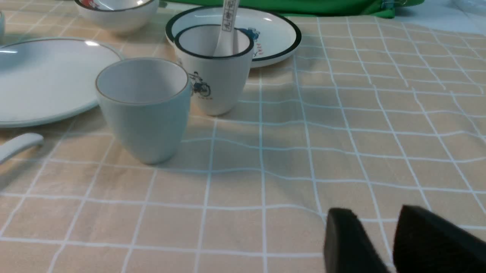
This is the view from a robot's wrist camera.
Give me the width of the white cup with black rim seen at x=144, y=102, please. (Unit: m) 0.067
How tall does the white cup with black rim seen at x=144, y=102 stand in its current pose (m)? 0.076
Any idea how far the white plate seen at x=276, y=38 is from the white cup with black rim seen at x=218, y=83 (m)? 0.217
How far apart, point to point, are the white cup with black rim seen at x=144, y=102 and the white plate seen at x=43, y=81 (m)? 0.209
